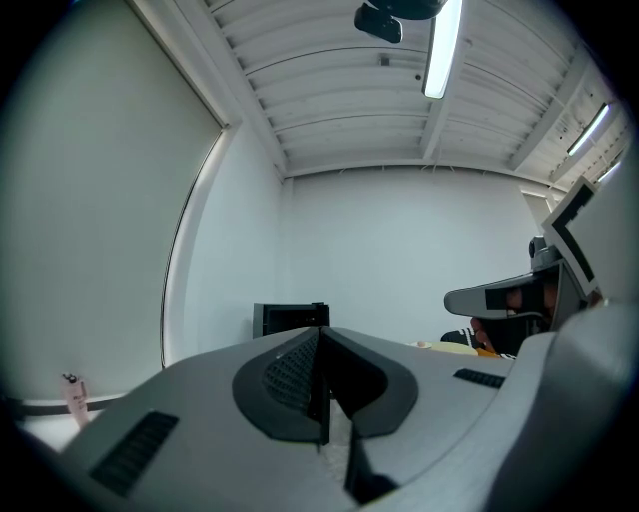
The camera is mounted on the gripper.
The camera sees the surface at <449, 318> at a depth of 1.35 meters.
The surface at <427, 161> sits 1.70 meters from the camera.
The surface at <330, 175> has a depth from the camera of 2.11 meters.
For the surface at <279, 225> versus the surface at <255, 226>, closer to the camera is the surface at <255, 226>.
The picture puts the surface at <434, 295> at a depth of 1.45 meters.
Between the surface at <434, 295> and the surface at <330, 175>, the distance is 2.13 meters.
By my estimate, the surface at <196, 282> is 0.76 meters from the camera.
